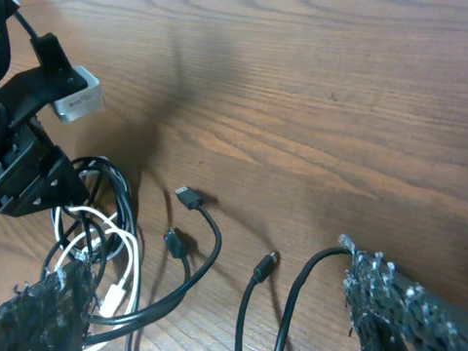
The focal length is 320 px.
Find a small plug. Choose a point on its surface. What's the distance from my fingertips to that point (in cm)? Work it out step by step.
Where the fingertips would meet: pixel (211, 290), depth: about 9.5 cm
Small plug: pixel (267, 264), depth: about 24.4 cm
Forward = object depth - fingertip depth = 24.4 - 9.5 = 14.9 cm
Right of the fingertips: about 4.3 cm
Down from the fingertips: about 3.5 cm
Total distance = sqrt(forward^2 + right^2 + down^2) = sqrt(14.9^2 + 4.3^2 + 3.5^2) = 15.9 cm
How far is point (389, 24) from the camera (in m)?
0.331
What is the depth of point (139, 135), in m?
0.372
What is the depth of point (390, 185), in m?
0.247
